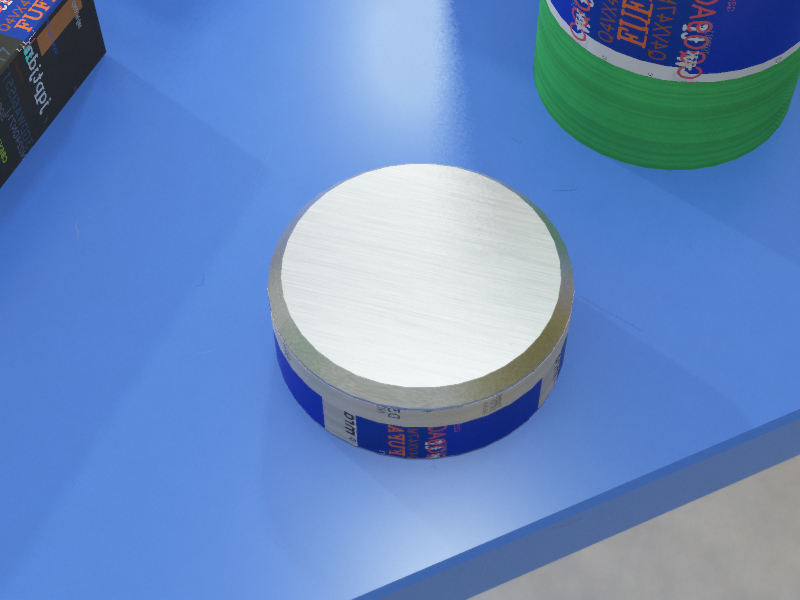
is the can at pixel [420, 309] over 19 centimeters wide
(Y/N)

N

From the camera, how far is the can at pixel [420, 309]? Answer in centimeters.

about 37.0 centimeters

